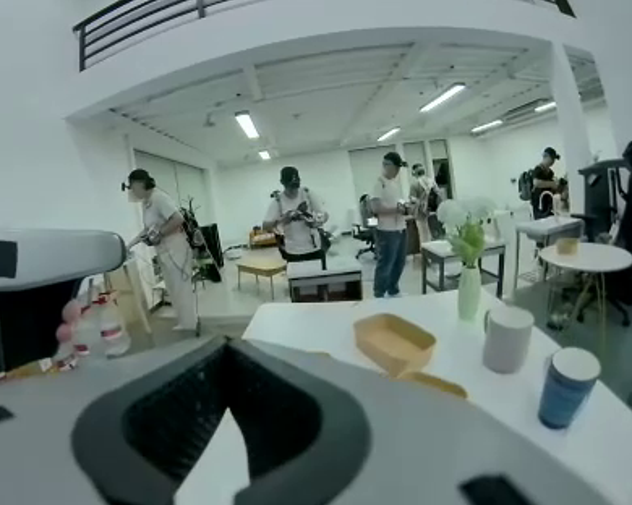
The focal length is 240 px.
Report the depth value at point (287, 149). Answer in feet. Answer: 17.7 feet
Tell me if point (333, 183) is farther away than point (297, 102). Answer: Yes
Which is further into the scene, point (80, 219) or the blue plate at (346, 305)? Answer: Not in view
Does this frame include the containers? Answer: Yes
